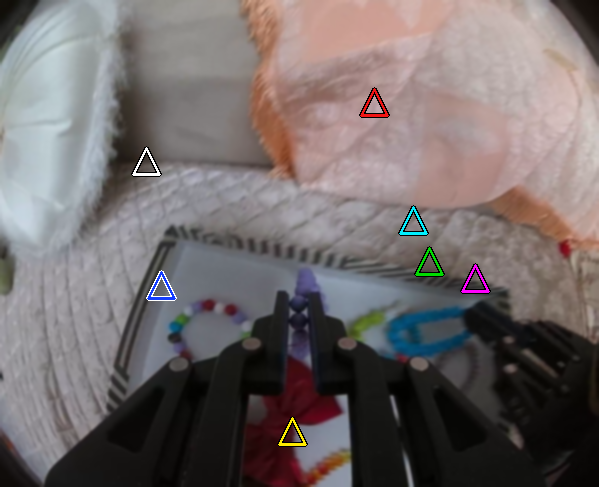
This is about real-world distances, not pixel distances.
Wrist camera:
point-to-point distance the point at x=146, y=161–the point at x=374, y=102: 332 millimetres.
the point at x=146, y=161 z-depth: 298 millimetres.
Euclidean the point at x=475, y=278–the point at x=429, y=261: 69 millimetres.
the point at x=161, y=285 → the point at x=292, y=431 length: 152 millimetres.
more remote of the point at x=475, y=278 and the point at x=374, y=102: The point at x=475, y=278.
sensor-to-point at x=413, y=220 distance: 254 millimetres.
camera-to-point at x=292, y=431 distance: 118 millimetres.
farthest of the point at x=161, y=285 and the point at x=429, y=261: The point at x=429, y=261.
